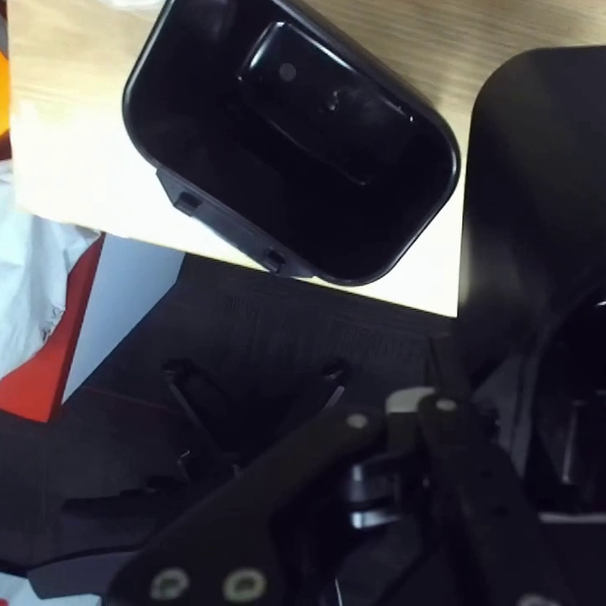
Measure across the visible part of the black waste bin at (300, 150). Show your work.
Actual span ≈ 18.7 cm
Opposite edges: (150, 36), (415, 238)
Span in pixels = √((415 - 150)² + (238 - 36)²) = 333 px
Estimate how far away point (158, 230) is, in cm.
57.2
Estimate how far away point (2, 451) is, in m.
1.66
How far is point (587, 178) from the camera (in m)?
0.15
